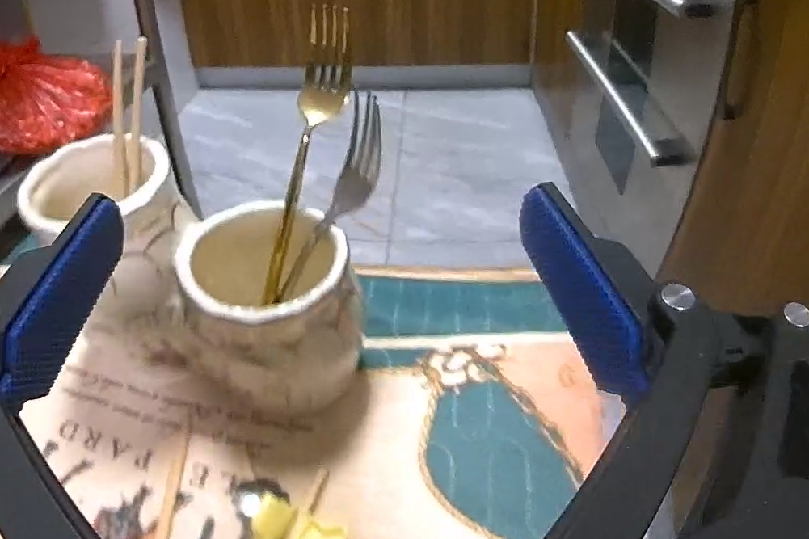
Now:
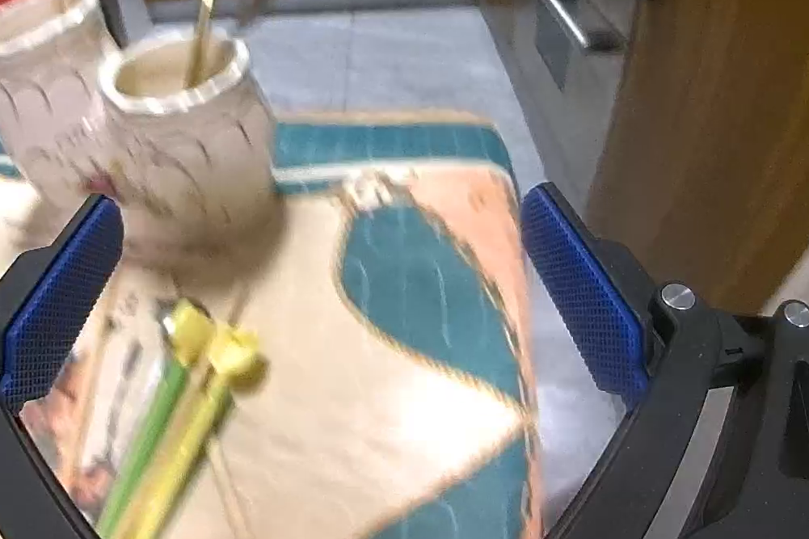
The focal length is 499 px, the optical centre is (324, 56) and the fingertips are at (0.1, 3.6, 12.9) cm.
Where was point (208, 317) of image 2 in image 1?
[287, 503]
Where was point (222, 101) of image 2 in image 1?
[318, 305]
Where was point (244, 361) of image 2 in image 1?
out of view
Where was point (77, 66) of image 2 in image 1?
[149, 245]
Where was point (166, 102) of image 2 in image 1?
[259, 309]
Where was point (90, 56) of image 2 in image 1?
[163, 235]
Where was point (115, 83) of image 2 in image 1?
[192, 268]
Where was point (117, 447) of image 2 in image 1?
out of view
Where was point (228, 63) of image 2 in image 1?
[328, 264]
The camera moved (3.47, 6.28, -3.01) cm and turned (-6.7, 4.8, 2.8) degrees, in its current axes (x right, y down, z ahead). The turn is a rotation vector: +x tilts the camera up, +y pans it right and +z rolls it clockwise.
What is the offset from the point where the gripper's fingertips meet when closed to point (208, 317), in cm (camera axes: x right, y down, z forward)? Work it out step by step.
Match in image 1: (287, 503)
Lens distortion: too large to triangulate
Depth by eye ≈ 21.1 cm
Right of the camera ≈ -5.6 cm
Down from the camera ≈ 12.5 cm
From the fingertips = (right, down, depth) − fingertips = (-5.6, 12.5, 21.1) − (0.1, 3.6, 12.9) = (-5.7, 8.9, 8.2) cm
Between the fingers? no
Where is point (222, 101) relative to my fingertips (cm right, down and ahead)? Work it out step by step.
Match in image 1: (318, 305)
Lens distortion: too large to triangulate
Depth by eye ≈ 23.5 cm
Right of the camera = (x − centre x) × depth ÷ focal length = (222 − 324) × 23.5 ÷ 499 = -4.8 cm
Down from the camera = (y − centre y) × depth ÷ focal length = (101 − 56) × 23.5 ÷ 499 = 2.1 cm
From the fingertips = (right, down, depth) − fingertips = (-4.8, 2.1, 23.5) − (0.1, 3.6, 12.9) = (-4.9, -1.5, 10.6) cm
Between the fingers? no
